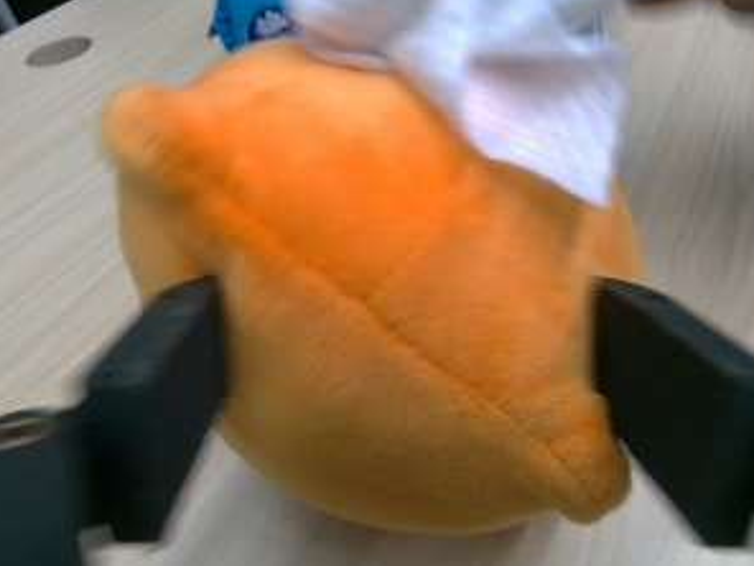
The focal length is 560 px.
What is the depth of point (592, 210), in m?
0.096
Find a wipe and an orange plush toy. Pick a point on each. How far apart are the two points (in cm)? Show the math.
Wipe: pixel (490, 36), depth: about 9.9 cm
Orange plush toy: pixel (403, 258), depth: about 9.3 cm
Difference across the image: about 4.3 cm
Depth difference = 9.9 - 9.3 = 0.6 cm
Distance = sqrt(difference across the image^2 + depth difference^2) = sqrt(4.3^2 + 0.6^2) = 4.3 cm
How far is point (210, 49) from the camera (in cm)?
38.1
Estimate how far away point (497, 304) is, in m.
0.096
